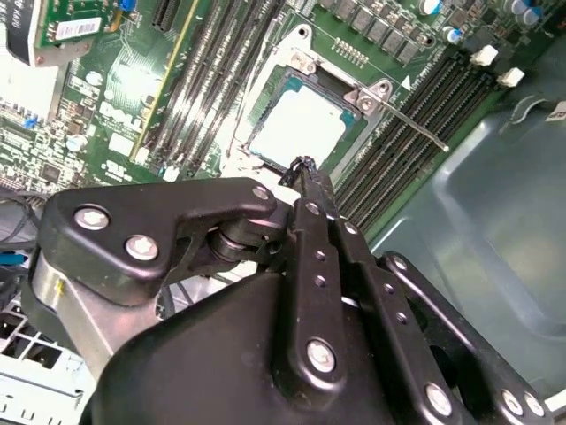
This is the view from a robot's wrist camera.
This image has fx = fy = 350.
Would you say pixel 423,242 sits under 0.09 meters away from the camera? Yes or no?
No
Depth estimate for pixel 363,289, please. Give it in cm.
In camera coordinates, pixel 363,289 has a depth of 9.6 centimeters.
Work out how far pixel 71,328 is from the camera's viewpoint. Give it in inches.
The distance from the camera to pixel 71,328 is 2.8 inches.
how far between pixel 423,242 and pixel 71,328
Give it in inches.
distance from pixel 423,242 to pixel 71,328 is roughly 7.6 inches
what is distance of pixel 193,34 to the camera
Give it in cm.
In camera coordinates, pixel 193,34 has a depth of 17.6 centimeters.
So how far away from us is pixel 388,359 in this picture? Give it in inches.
The z-distance from the camera to pixel 388,359 is 2.9 inches.
